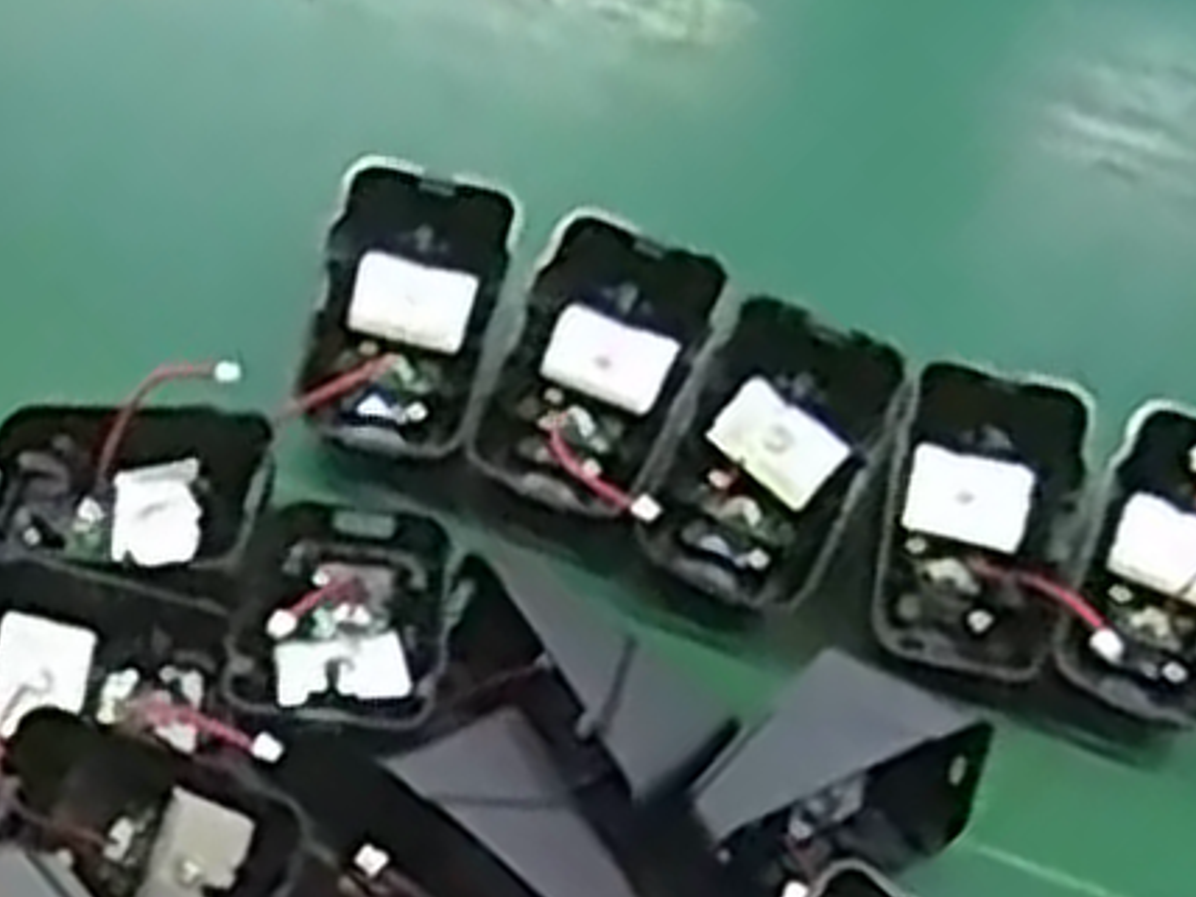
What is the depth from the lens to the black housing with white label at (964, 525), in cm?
47.6
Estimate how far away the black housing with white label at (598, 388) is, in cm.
49.7
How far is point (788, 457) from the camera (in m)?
0.471
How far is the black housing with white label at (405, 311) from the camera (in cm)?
50.3
